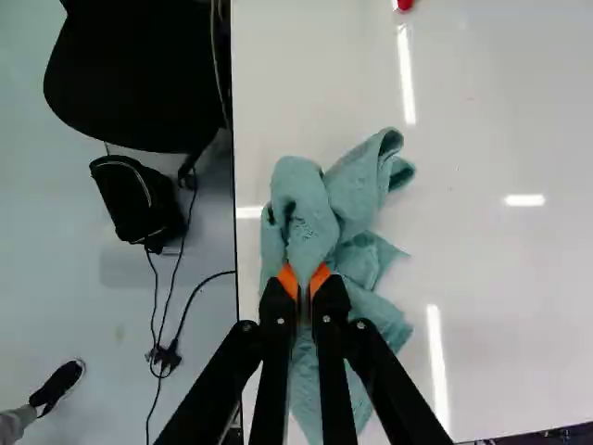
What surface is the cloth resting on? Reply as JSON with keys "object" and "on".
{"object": "cloth", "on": "white table"}
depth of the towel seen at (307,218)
5.6 in
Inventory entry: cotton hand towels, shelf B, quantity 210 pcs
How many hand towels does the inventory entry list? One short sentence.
The entry lists 210 pcs of hand towels.
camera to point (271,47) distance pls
9.7 in
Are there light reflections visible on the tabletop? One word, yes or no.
Yes
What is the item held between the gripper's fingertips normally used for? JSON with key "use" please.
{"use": "drying or wiping things"}
